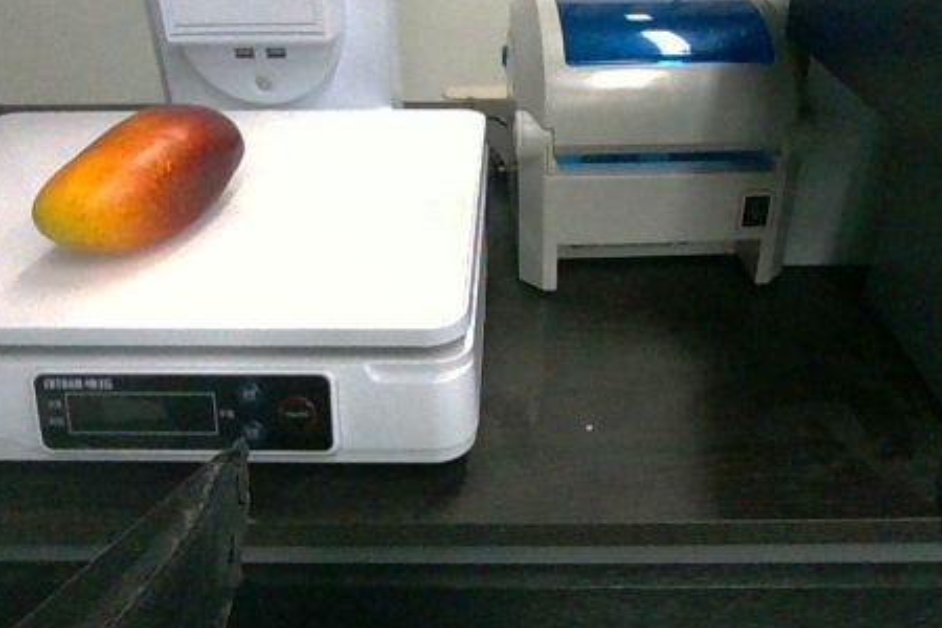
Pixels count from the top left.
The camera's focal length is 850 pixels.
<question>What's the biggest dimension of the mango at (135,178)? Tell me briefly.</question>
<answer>Looks like 10.8 centimeters.</answer>
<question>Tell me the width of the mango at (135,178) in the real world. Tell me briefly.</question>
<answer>It measures about 6.1 centimeters.</answer>
